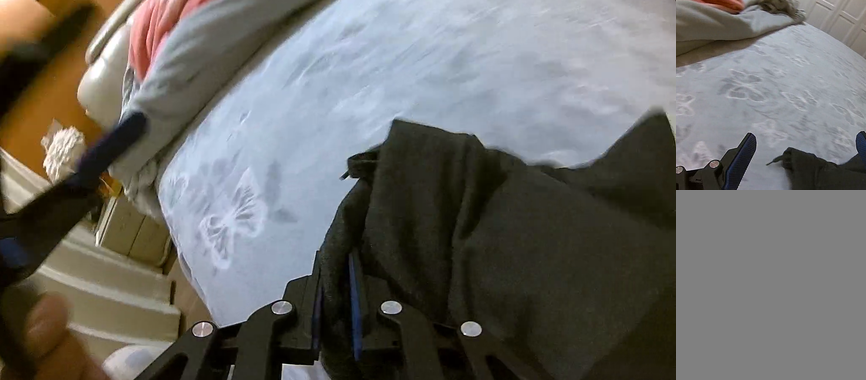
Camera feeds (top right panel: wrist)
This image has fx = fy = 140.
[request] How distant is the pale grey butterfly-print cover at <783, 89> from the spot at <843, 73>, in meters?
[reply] 0.484m.
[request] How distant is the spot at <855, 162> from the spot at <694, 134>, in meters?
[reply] 0.377m.
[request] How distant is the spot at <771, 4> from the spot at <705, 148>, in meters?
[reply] 1.148m.
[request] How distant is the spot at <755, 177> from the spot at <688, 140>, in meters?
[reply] 0.150m.
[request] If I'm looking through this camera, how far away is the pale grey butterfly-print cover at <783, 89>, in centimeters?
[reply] 45.1cm.
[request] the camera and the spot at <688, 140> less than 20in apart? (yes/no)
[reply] Yes.
